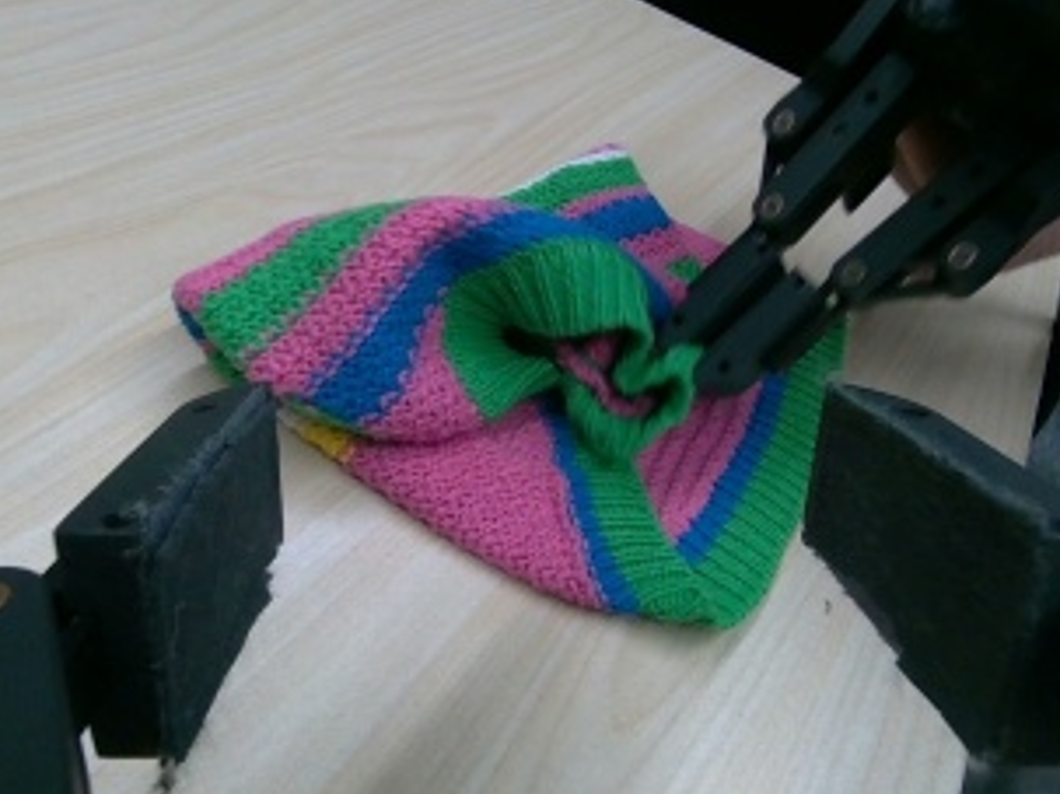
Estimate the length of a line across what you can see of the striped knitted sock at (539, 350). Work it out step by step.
True span: about 13.7 cm
Edge pixels: (354, 211), (787, 537)
Apparent span = sqrt((787 - 354)^2 + (537 - 211)^2) = 542 px
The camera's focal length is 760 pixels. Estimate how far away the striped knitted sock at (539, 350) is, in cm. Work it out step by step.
Depth = focal length * true span / apparent span = 760 * 13.7 / 542 = 19.2 cm
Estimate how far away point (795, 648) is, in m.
0.181
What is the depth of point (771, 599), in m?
0.188
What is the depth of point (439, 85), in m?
0.334
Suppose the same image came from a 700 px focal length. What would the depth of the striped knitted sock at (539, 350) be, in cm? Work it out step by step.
Depth = focal length * true span / apparent span = 700 * 13.7 / 542 = 17.7 cm
